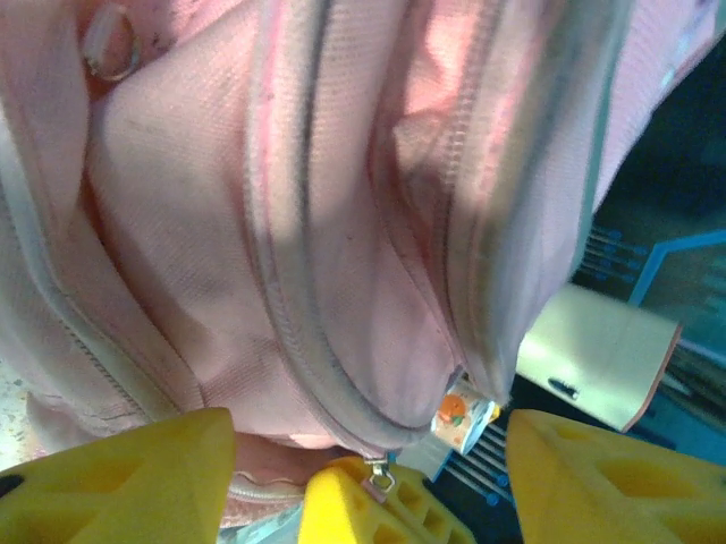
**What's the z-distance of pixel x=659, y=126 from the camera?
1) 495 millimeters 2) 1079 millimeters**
1

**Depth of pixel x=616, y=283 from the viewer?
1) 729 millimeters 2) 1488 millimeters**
1

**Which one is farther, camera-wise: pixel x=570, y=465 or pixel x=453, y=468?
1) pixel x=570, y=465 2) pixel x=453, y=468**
2

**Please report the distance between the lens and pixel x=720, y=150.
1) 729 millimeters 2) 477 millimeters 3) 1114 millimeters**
2

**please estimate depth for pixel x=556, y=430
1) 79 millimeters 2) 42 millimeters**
1

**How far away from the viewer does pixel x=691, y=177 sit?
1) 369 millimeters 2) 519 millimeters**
2

